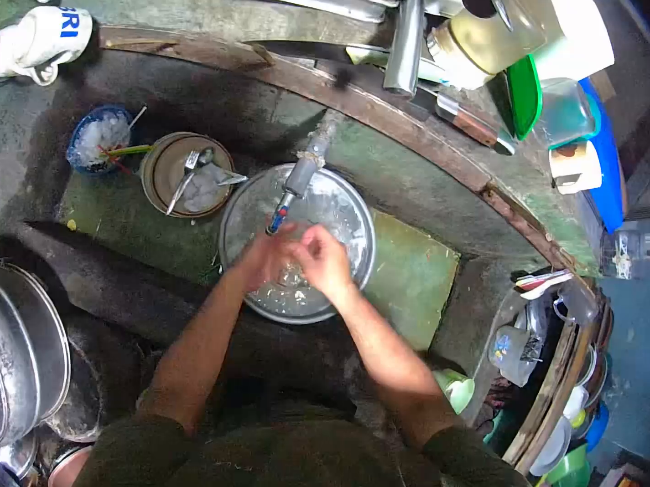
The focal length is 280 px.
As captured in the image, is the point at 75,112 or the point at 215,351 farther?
the point at 75,112

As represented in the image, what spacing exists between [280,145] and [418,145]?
35.7 cm

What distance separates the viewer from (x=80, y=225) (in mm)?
641

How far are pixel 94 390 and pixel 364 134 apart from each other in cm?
69.1

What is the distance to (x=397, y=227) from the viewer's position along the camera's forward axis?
0.947m

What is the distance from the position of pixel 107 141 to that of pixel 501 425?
7.279 feet

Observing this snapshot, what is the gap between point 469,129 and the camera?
308 millimetres

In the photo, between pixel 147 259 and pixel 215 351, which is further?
pixel 147 259

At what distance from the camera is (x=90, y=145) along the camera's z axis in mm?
560

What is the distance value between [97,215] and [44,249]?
0.255 m

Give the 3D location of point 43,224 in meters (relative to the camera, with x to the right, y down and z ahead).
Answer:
(-0.814, -0.073, 0.508)

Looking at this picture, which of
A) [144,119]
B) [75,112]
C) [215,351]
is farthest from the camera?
[144,119]

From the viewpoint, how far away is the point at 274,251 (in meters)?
0.533

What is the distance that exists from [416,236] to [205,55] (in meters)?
0.859

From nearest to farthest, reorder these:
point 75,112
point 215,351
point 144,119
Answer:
point 215,351
point 75,112
point 144,119

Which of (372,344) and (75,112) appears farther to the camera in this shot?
(75,112)

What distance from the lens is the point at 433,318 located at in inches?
39.54

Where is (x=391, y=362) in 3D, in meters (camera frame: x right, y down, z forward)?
(0.105, 0.174, 0.386)

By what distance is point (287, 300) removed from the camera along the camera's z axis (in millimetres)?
656

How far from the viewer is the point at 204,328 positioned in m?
0.376

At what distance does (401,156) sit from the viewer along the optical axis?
50.8 centimetres

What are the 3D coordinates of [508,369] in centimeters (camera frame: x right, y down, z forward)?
(57.7, 36.0, 65.2)

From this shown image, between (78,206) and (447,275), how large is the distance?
1326 mm
